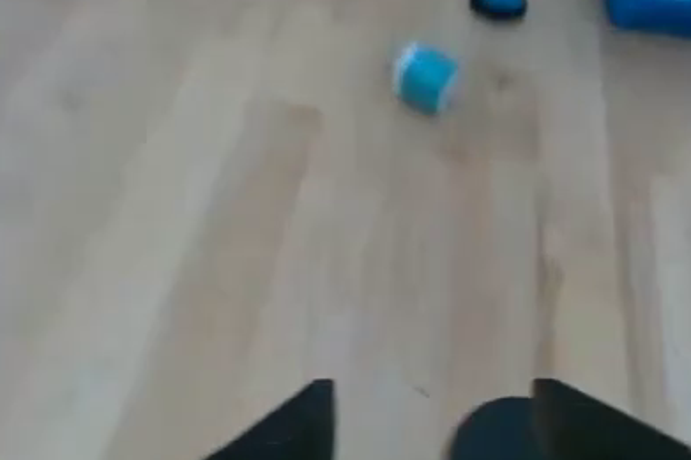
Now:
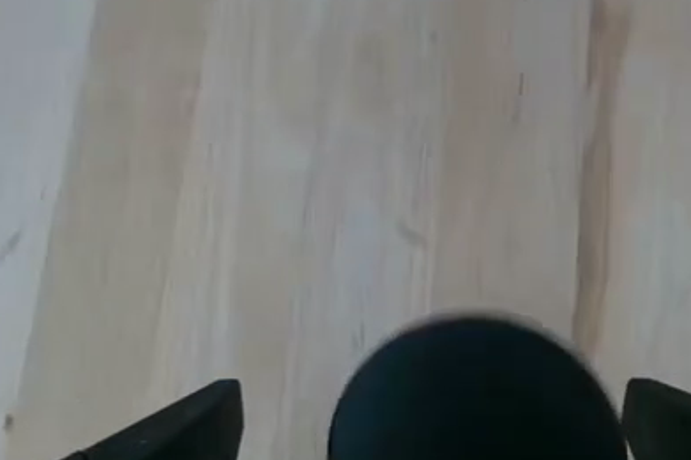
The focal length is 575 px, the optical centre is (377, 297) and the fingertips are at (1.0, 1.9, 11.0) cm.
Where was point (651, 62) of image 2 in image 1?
[576, 295]
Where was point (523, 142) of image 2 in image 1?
[499, 335]
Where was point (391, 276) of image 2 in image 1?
[412, 419]
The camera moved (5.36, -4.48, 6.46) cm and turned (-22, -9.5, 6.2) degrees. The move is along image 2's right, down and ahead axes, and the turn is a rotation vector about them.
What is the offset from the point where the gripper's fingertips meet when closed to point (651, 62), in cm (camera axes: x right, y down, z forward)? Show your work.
Match in image 1: (576, 295)
Lens distortion: small
Corrected for the turn = (576, 295) rotated by (22, 9.5, -6.2) degrees = (701, 20)
Disparity in x = 701 − 651 = 50 px
Pixels from centre = 701 − 377 = 324 px
Depth = (focal length × move right − pixels from centre × move ahead) / disparity = (575 × 5.36 − 324 × 6.46) / 50 = (3082 − 2093.04) / 50 = 988.96 / 50 = 19.8 cm
Right of the camera = (x − centre x) × depth / focal length = (651 − 377) × 19.8 / 575 = 9.4 cm
Down from the camera = (y − centre y) × depth / focal length = (62 − 297) × 19.8 / 575 = -8.1 cm
From the fingertips = (right, down, depth) − fingertips = (9.4, -8.1, 19.8) − (1.0, 1.9, 11.0) = (8.4, -10.0, 8.8) cm
Between the fingers? no
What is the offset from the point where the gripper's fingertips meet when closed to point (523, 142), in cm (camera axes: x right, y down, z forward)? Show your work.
Match in image 1: (499, 335)
Lens distortion: small
Corrected for the turn = (499, 335) rotated by (22, 9.5, -6.2) degrees = (605, 82)
Disparity in x = 605 − 523 = 82 px
Pixels from centre = 605 − 377 = 228 px
Depth = (focal length × move right − pixels from centre × move ahead) / disparity = (575 × 5.36 − 228 × 6.46) / 82 = (3082 − 1472.88) / 82 = 1609.12 / 82 = 19.6 cm
Right of the camera = (x − centre x) × depth / focal length = (523 − 377) × 19.6 / 575 = 5.0 cm
Down from the camera = (y − centre y) × depth / focal length = (142 − 297) × 19.6 / 575 = -5.3 cm
From the fingertips = (right, down, depth) − fingertips = (5.0, -5.3, 19.6) − (1.0, 1.9, 11.0) = (4.0, -7.2, 8.6) cm
Between the fingers? no
